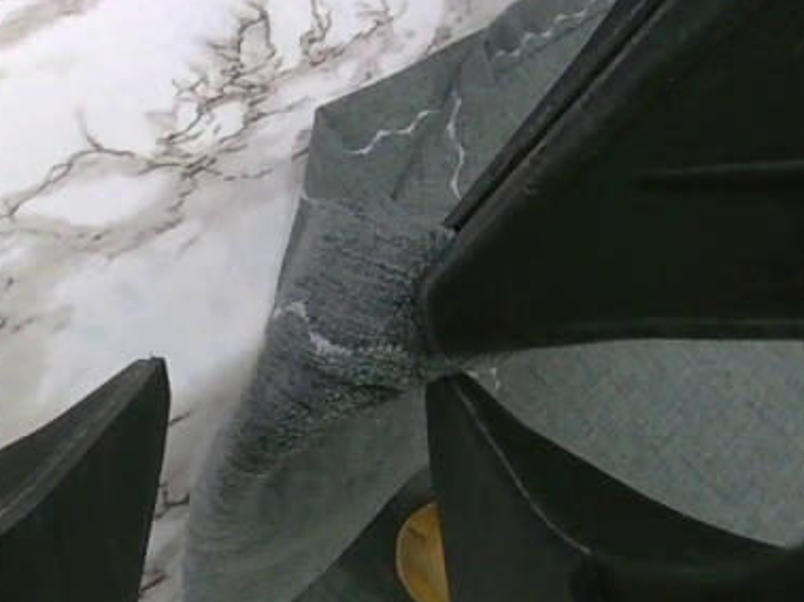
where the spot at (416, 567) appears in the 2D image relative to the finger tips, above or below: below
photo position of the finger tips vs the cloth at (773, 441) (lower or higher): higher
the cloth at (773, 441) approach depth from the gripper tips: 7.8 cm
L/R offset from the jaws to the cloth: 18.1 cm right
